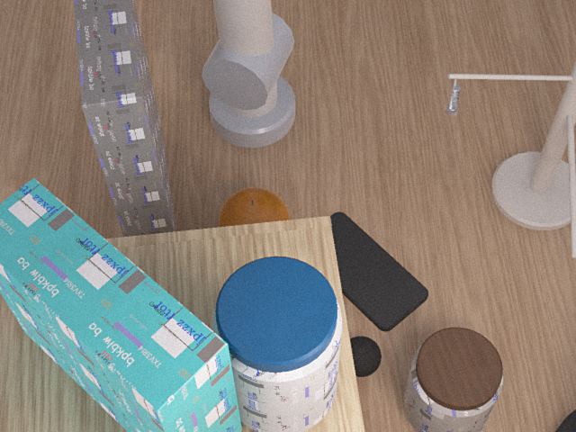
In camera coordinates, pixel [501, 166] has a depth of 107.6 cm.
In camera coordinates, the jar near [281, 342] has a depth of 58.2 cm.
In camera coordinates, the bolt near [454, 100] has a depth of 88.3 cm.
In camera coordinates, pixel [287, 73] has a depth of 118.0 cm.
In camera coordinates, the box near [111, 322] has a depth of 56.3 cm.
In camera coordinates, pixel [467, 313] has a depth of 98.4 cm.
